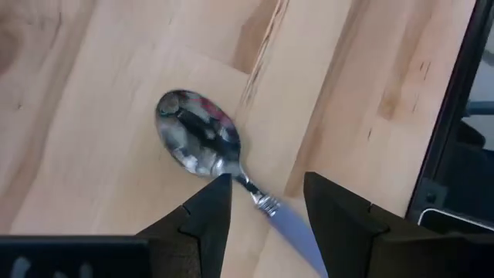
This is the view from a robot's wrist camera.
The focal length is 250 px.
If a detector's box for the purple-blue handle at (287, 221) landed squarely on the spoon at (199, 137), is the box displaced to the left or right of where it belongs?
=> left
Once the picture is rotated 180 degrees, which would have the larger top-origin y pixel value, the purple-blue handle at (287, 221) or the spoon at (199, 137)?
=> the spoon
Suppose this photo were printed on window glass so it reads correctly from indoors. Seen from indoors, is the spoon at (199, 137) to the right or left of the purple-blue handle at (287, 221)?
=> left
